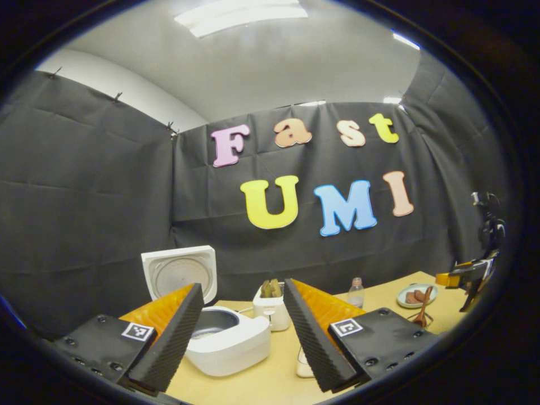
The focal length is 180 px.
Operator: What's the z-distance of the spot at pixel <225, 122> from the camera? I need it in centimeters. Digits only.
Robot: 127.0
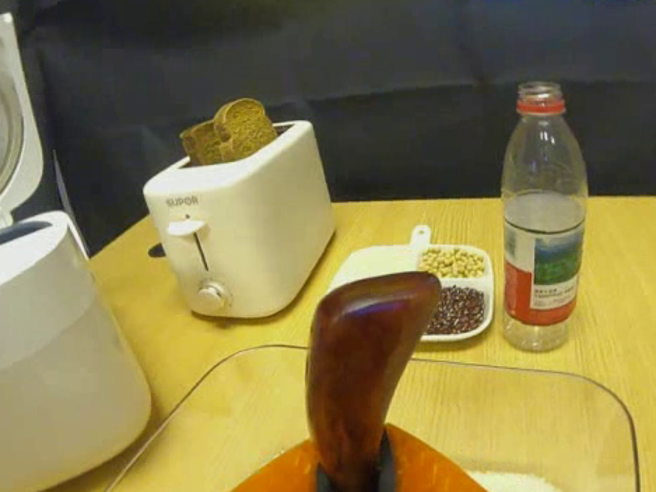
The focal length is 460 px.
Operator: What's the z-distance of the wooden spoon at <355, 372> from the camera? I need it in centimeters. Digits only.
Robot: 9.5
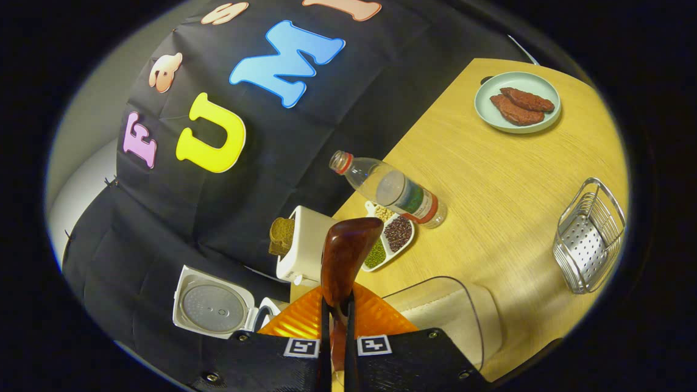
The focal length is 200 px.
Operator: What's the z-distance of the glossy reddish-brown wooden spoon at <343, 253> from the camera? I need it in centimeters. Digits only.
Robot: 8.8
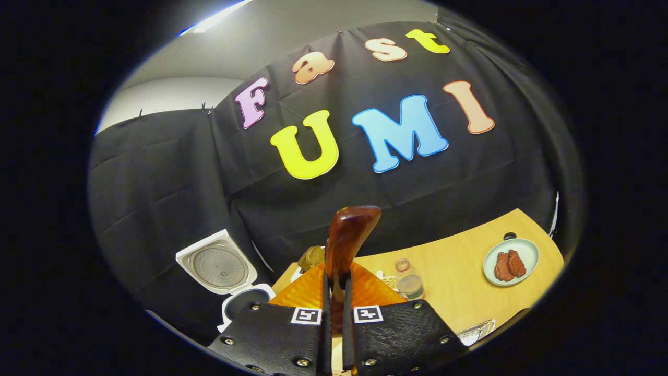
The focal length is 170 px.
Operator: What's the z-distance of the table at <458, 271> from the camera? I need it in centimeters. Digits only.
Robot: 34.5
